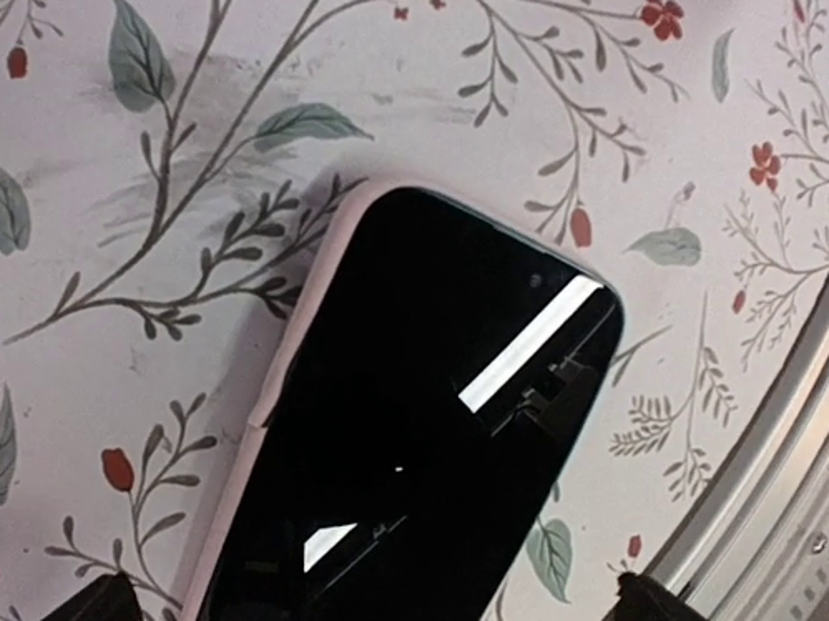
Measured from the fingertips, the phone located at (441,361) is 2.1 inches away.
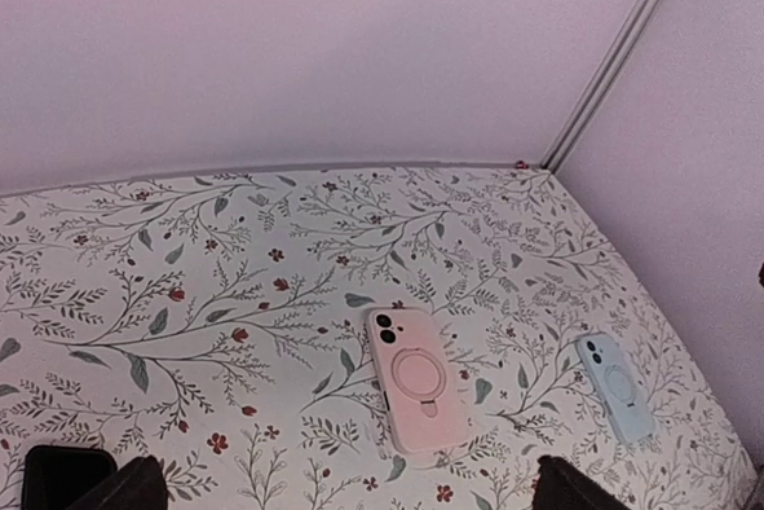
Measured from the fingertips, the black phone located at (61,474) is 11.2 inches away.
